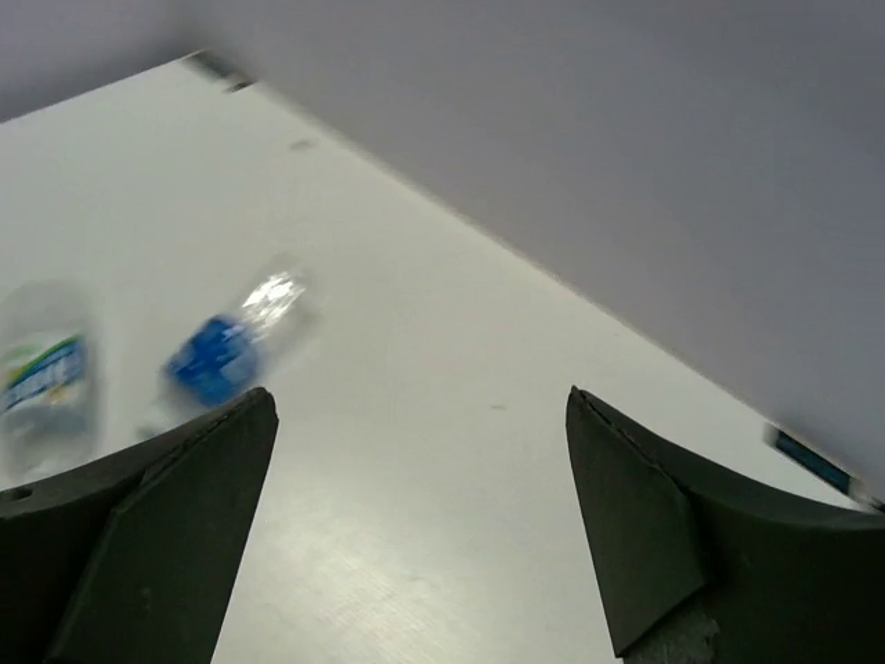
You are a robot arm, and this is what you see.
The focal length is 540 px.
sideways offset of the blue label @ 216,363 from fingertips: left by 20.0 cm
the bottle @ 241,342 offset from gripper (L/R): left by 18.3 cm
TCP advance needed to reach the bottle @ 241,342: 23.3 cm
forward distance from the gripper tips along the gripper's pointing direction to the blue label @ 216,363: 20.9 cm
